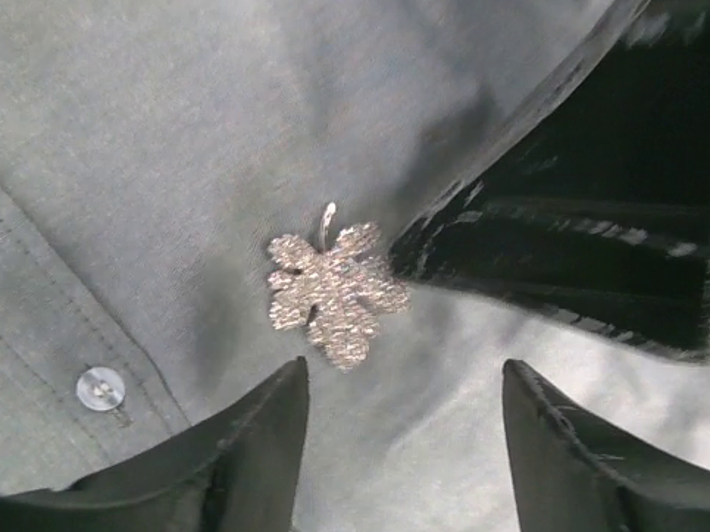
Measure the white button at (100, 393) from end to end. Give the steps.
True size ≈ 1.2 cm
Opposite edges: (100, 368), (100, 412)
Size in pixels = 412 - 368 = 44 px
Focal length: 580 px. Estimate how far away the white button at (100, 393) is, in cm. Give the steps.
Depth = focal length * true size / size in pixels = 580 * 1.2 / 44 = 15.8 cm
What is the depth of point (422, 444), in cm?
18.0
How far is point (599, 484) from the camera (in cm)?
7.9
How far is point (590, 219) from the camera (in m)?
0.117
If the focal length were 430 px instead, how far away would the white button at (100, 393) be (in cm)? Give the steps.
Depth = focal length * true size / size in pixels = 430 * 1.2 / 44 = 11.7 cm
